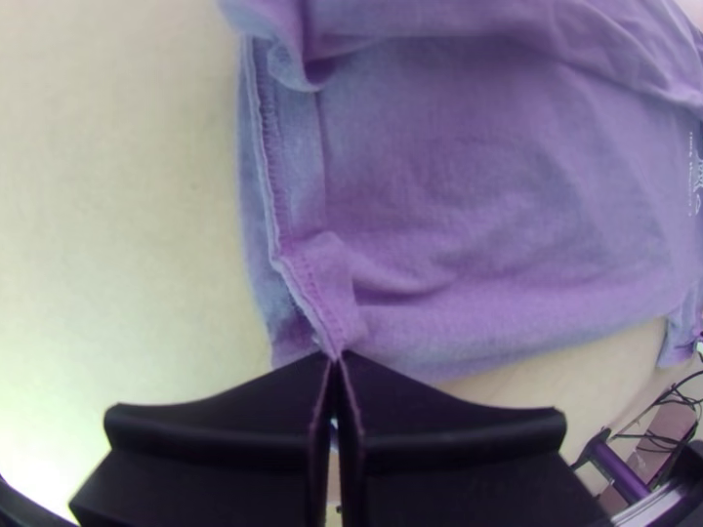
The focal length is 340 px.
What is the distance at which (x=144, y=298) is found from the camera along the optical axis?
0.120 metres

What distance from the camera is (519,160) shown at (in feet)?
0.426

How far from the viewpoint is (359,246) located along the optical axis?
0.123 metres

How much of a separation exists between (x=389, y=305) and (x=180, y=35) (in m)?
0.135

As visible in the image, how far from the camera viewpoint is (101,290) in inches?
4.51

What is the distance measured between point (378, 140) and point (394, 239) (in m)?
0.037

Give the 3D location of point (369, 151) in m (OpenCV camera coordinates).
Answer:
(0.007, -0.039, 0.114)

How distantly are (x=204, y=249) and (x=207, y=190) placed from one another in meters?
0.023

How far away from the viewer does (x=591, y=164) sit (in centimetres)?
13.9

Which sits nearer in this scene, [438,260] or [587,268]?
[438,260]

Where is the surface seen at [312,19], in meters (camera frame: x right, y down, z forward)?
(-0.011, -0.078, 0.087)

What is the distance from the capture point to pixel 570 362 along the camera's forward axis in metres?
0.199

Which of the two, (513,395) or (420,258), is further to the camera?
(513,395)

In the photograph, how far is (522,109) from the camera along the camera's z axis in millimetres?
123

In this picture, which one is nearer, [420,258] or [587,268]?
[420,258]

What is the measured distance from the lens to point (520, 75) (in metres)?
0.117

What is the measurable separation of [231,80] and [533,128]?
12.7cm
